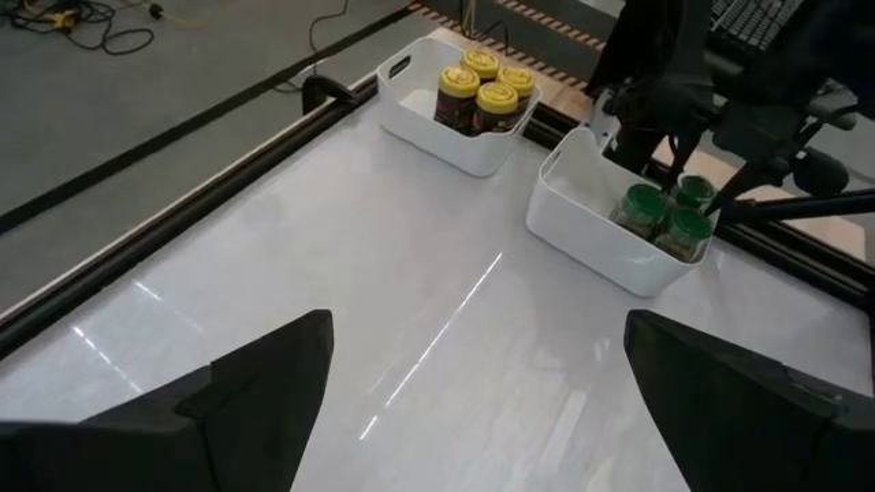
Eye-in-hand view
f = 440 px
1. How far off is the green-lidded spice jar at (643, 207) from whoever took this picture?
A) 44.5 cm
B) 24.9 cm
A
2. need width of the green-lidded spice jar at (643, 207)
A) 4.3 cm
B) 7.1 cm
A
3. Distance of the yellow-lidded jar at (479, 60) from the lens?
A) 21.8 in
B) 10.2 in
A
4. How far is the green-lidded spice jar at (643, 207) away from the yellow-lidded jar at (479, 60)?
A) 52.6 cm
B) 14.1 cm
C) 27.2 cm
C
